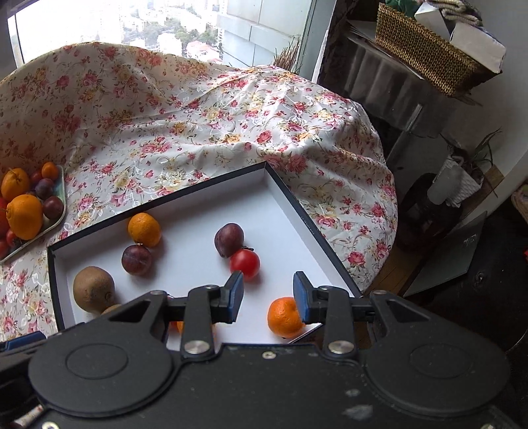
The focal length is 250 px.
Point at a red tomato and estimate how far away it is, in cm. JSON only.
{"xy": [244, 261], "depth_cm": 25.9}
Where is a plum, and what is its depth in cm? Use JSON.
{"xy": [230, 236], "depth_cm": 26.9}
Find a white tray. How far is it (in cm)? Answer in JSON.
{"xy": [250, 197], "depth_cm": 33.7}
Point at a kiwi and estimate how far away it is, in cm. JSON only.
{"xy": [94, 289], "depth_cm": 19.8}
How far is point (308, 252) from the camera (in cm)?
30.6
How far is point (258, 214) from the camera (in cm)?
32.4
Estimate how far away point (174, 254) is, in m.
0.277
